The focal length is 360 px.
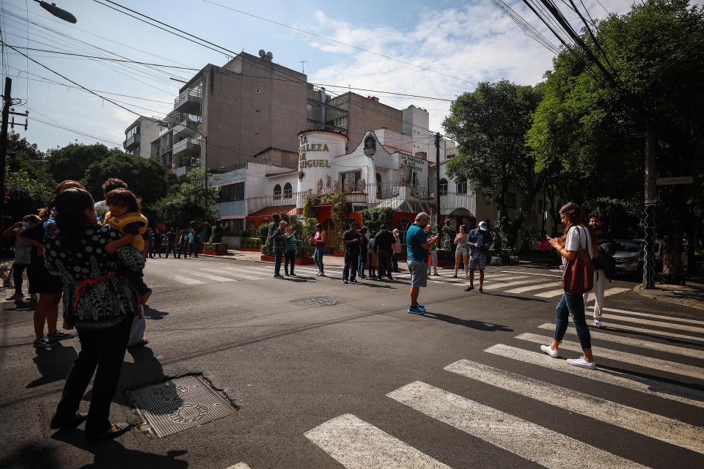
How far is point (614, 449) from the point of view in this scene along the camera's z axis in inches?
107

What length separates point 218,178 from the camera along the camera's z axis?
38.1m

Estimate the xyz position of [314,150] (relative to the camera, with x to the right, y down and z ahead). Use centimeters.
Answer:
(-313, -697, 3009)

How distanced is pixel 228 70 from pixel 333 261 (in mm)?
31211

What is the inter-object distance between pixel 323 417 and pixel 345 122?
155 feet

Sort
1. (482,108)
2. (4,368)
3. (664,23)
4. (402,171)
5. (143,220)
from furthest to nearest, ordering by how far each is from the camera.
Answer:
1. (402,171)
2. (482,108)
3. (664,23)
4. (4,368)
5. (143,220)

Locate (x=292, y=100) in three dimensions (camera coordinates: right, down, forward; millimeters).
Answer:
(-7407, -16676, 44938)

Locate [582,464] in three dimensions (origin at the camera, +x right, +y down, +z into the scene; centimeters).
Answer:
(161, 161, 253)

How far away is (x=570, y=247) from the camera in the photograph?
4.53 m

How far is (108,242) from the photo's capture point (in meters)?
2.76

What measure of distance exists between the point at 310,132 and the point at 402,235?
41.1 feet

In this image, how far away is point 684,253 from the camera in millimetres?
18516

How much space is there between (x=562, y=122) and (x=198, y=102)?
1587 inches

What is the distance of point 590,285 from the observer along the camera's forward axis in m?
4.45

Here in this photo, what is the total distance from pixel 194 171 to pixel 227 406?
107 feet

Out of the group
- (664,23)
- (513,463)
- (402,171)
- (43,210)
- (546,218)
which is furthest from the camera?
(546,218)

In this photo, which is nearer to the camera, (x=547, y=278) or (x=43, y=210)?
(x=43, y=210)

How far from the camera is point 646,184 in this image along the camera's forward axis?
481 inches

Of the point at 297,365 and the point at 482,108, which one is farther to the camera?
the point at 482,108

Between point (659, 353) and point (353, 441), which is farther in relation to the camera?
point (659, 353)

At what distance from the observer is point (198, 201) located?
3103 cm

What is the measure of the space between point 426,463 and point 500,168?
24.0 m

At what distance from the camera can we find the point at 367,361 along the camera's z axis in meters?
4.49
